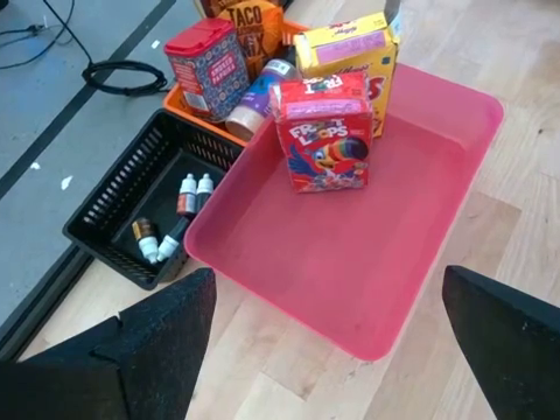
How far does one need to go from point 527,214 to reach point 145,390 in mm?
383

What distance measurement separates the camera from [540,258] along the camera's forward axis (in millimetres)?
332

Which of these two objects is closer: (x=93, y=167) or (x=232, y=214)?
(x=232, y=214)

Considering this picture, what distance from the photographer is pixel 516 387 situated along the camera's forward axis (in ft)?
0.24

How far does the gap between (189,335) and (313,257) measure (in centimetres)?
28.1

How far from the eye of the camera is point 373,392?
1.020 feet

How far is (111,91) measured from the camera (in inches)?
60.87

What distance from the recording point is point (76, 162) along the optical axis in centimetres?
148.4

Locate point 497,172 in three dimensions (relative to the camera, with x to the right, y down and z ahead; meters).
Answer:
(0.217, -0.038, 0.369)

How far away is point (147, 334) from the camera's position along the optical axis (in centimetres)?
6.9

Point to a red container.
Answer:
[207, 68]

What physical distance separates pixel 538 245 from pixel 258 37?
1.125 ft

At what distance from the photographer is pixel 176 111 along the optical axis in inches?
14.90

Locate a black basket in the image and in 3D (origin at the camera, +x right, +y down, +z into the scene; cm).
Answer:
[142,210], at (-14.5, 0.1, 40.3)

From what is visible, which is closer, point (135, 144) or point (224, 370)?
point (224, 370)

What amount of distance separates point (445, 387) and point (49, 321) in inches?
14.63

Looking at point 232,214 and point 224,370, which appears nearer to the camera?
point 224,370

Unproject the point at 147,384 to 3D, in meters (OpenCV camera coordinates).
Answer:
(-0.024, 0.032, 0.069)

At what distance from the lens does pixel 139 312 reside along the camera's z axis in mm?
77
